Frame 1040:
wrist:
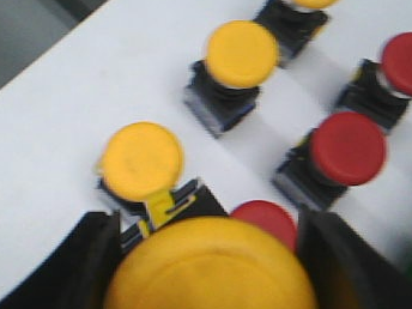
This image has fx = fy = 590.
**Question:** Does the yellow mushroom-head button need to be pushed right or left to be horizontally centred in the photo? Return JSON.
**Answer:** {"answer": "right"}

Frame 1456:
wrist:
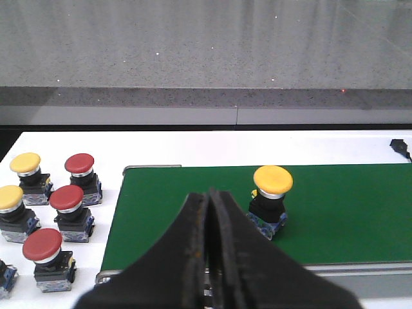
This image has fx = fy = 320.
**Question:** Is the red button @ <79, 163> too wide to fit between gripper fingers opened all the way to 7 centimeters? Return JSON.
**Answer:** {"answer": false}

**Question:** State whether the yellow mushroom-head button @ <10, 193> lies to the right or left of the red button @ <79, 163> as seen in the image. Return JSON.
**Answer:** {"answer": "left"}

